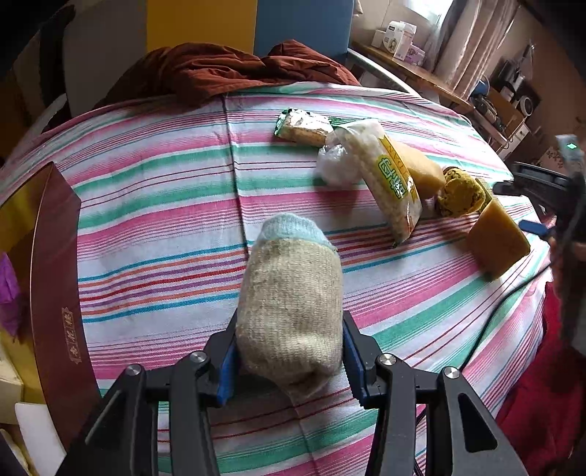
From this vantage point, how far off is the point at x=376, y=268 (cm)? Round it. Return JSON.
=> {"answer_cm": 16}
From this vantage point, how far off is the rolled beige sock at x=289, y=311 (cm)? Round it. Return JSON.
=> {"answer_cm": 9}
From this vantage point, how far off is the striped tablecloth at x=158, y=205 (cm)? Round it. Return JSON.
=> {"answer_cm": 15}
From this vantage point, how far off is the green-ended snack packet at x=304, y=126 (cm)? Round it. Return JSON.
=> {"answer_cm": 19}
